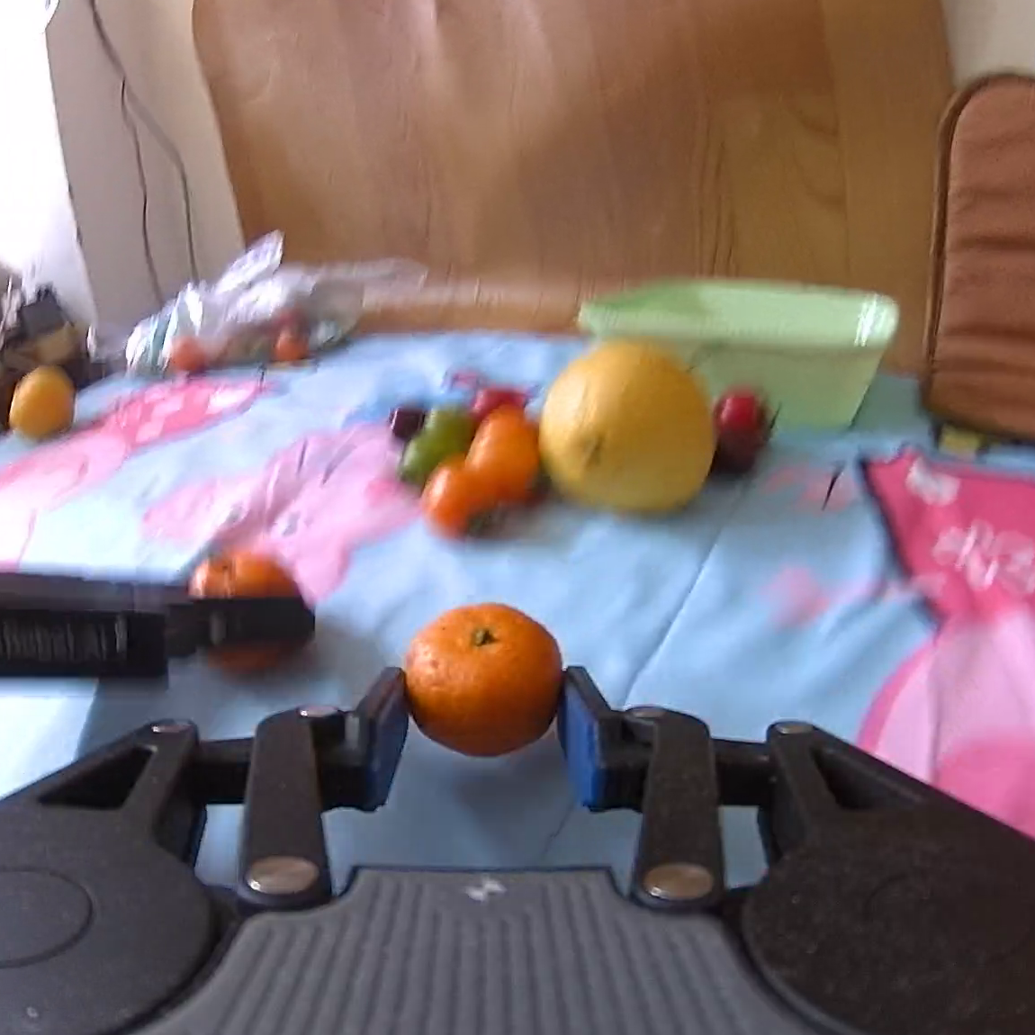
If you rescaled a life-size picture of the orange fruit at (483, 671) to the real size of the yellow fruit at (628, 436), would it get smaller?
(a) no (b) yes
(a) no
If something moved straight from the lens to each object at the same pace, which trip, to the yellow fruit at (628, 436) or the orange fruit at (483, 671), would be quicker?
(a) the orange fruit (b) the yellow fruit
(a) the orange fruit
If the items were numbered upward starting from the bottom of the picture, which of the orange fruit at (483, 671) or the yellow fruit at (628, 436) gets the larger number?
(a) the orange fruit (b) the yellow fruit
(b) the yellow fruit
